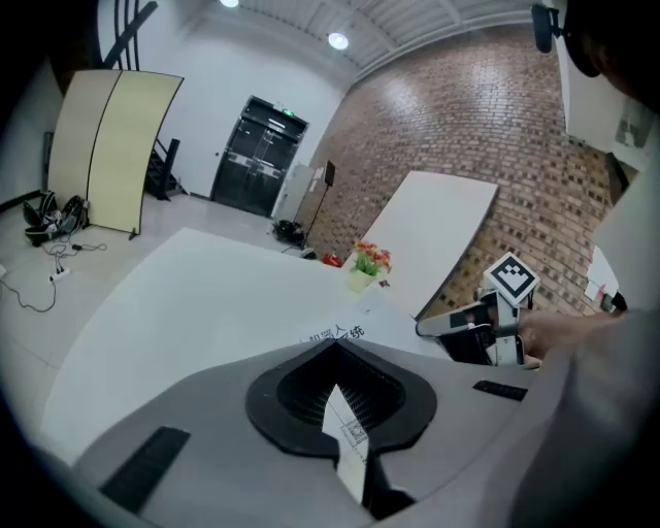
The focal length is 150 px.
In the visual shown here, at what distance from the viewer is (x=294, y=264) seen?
1.845ft

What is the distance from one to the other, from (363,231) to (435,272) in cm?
114.1

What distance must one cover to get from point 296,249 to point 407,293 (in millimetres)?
2521

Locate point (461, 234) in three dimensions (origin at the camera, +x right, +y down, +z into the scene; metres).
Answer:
(0.876, -0.191, 0.882)

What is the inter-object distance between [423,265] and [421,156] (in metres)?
1.294

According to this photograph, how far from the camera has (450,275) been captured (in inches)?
34.38

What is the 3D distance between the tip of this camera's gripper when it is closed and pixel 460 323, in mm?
185

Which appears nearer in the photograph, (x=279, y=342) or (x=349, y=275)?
(x=279, y=342)

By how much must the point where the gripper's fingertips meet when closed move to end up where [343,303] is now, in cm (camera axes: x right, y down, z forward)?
(2.5, 7.3, 35.6)

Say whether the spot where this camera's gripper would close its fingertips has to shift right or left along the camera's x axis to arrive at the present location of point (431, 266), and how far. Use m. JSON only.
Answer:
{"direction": "right", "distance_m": 0.670}

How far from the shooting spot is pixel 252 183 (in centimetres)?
410.3

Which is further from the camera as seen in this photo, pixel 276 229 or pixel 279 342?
pixel 276 229

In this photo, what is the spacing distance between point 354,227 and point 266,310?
6.341ft

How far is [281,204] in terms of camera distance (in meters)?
4.152

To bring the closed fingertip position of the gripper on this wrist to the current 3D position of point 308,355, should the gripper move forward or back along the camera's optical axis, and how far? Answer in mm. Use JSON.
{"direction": "back", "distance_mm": 28}

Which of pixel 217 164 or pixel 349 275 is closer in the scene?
pixel 349 275

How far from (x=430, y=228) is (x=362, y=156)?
192.3 centimetres

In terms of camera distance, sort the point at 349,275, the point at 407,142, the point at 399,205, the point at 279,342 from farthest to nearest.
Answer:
the point at 407,142, the point at 399,205, the point at 349,275, the point at 279,342

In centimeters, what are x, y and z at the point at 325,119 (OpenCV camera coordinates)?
(-24.7, -458.9, 393.9)

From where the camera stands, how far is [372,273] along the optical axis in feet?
1.940

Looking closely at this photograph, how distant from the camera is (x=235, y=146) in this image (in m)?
3.408

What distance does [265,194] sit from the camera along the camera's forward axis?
4420mm

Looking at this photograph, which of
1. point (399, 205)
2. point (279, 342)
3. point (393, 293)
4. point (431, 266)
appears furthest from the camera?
point (399, 205)

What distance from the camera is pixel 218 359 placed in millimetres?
166

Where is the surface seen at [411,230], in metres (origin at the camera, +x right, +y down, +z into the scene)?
(0.648, -0.264, 1.190)

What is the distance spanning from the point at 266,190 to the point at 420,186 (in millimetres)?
4506

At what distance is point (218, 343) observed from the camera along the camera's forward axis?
185 millimetres
